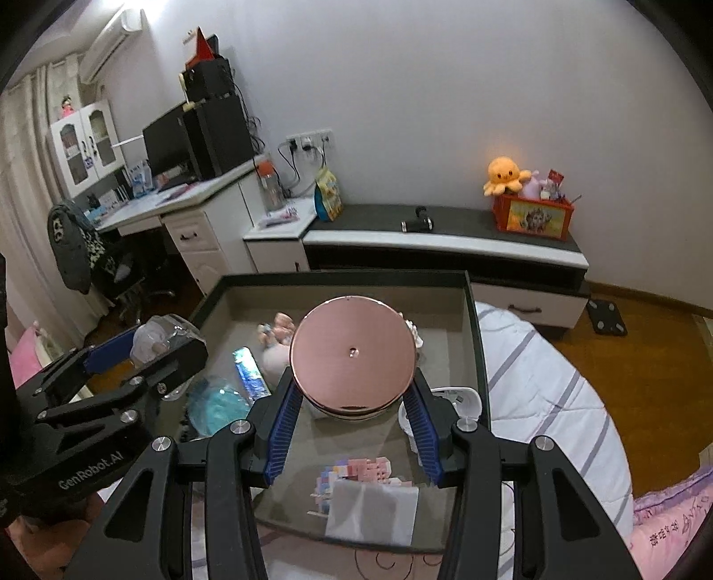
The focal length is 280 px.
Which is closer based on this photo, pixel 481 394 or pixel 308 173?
pixel 481 394

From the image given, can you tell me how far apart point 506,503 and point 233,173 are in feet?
4.34

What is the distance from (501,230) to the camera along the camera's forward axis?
969 millimetres

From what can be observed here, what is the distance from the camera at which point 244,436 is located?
0.07 meters

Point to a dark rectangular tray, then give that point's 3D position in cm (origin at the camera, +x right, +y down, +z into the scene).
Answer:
[475,339], at (9.9, 2.7, 20.4)

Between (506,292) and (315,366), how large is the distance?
105.0 cm

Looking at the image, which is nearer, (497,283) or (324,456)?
(324,456)

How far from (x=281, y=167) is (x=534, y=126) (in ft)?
4.05

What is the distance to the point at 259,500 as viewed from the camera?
168 mm

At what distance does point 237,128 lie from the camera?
102.4 cm

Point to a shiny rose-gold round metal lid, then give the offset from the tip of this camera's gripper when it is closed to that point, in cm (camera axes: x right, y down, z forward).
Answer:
(354,354), offset (0.0, -1.9, -3.2)

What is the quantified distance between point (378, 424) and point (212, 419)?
156 millimetres

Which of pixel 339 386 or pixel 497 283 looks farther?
pixel 497 283

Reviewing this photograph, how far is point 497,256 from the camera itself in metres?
0.88

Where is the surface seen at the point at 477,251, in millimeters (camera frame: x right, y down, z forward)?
(447, -194, 893)

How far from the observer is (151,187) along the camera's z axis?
1512 millimetres

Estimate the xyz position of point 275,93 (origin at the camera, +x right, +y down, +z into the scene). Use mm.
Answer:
(-363, -1016, 987)

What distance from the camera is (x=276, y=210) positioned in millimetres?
1292

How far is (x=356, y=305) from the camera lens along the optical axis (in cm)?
11.1
